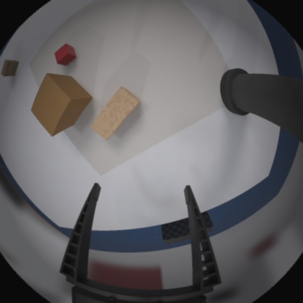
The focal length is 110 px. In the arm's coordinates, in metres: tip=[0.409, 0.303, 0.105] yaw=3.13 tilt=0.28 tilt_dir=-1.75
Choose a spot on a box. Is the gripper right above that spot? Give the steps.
Box: pixel (114, 112)
Going straight down, the gripper lands at: (142, 149)
Offset right in the image ≈ -0.033 m
Offset up in the image ≈ 0.069 m
Image right, in the arm's axes = (cos(yaw), sin(yaw)) = (cos(3.13), sin(3.13)) = (-1.000, 0.012)
Image up, in the arm's axes = (-sin(yaw), cos(yaw)) = (-0.012, -1.000)
Move = offset right × image right + offset up × image up = -0.033 × (-1.000, 0.012) + 0.069 × (-0.012, -1.000) = (0.032, -0.069) m
New position = tip + move = (0.409, 0.303) + (0.032, -0.069) = (0.441, 0.234) m
Distance to move = √(0.032² + (-0.069)²) = 0.076 m
Lined up (within 0.02 m)? 0.076 ≥ 0.02, so no
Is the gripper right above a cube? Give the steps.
Cube: pixel (59, 102)
Going straight down, the gripper lands at: (142, 149)
Offset right in the image ≈ -0.097 m
Offset up in the image ≈ 0.093 m
Image right, in the arm's axes = (cos(yaw), sin(yaw)) = (cos(3.13), sin(3.13)) = (-1.000, 0.012)
Image up, in the arm's axes = (-sin(yaw), cos(yaw)) = (-0.012, -1.000)
Move = offset right × image right + offset up × image up = -0.097 × (-1.000, 0.012) + 0.093 × (-0.012, -1.000) = (0.096, -0.094) m
New position = tip + move = (0.409, 0.303) + (0.096, -0.094) = (0.505, 0.209) m
Distance to move = √(0.096² + (-0.094)²) = 0.134 m
Lined up (within 0.02 m)? 0.134 ≥ 0.02, so no
